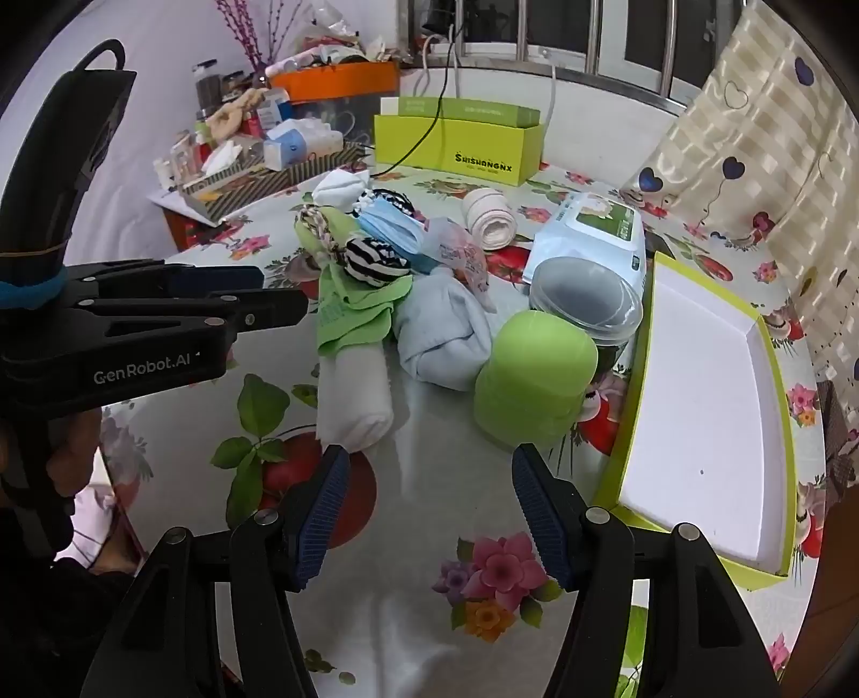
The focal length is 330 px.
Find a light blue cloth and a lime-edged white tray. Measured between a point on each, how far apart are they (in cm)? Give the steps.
Light blue cloth: pixel (439, 323), depth ≈ 18.0 cm
Lime-edged white tray: pixel (702, 451), depth ≈ 16.2 cm
Difference across the image ≈ 19.8 cm
Depth difference = 18.0 - 16.2 = 1.8 cm
Total distance = √(difference across the image² + depth difference²) = √(19.8² + 1.8²) = 19.9 cm
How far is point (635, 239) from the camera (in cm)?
21.5
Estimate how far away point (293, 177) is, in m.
0.463
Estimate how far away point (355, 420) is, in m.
0.152
